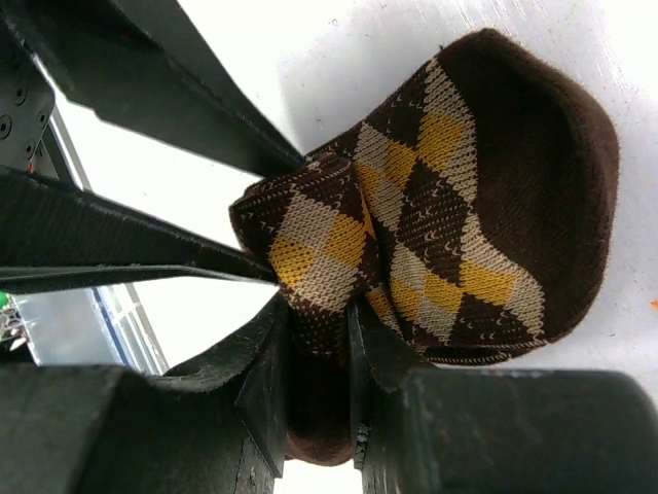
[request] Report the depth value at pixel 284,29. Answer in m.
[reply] Approx. 0.145 m.
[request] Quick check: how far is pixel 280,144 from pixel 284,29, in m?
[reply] Approx. 0.057 m.
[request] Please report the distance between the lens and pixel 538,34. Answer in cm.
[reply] Approx. 9.6 cm.
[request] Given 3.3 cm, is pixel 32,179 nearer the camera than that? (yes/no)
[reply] No.
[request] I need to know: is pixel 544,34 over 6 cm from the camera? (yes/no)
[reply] Yes.
